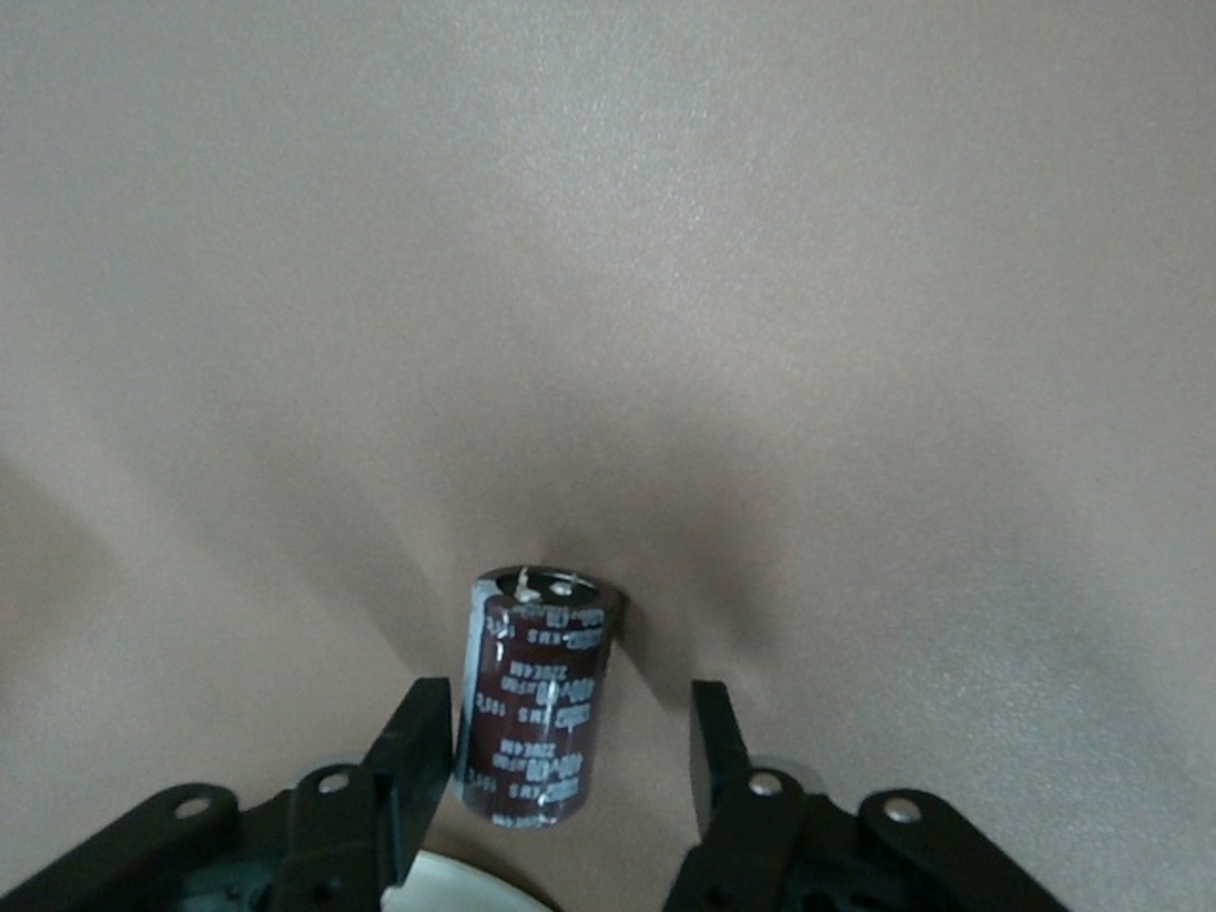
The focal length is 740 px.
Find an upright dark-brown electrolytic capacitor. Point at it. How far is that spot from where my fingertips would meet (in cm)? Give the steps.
Where the fingertips would meet: at (567, 742), depth ≈ 16.4 cm
Upright dark-brown electrolytic capacitor: at (538, 692), depth ≈ 13.8 cm
Ahead = object depth − fingertip depth = 13.8 − 16.4 = -2.6 cm
Right of the fingertips ≈ -0.4 cm
Down from the fingertips ≈ -1.9 cm
Distance = √(ahead² + right² + down²) = √((-2.6)² + (-0.4)² + (-1.9)²) = 3.2 cm
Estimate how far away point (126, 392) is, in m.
0.18
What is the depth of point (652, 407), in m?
0.16
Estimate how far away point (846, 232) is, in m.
0.15
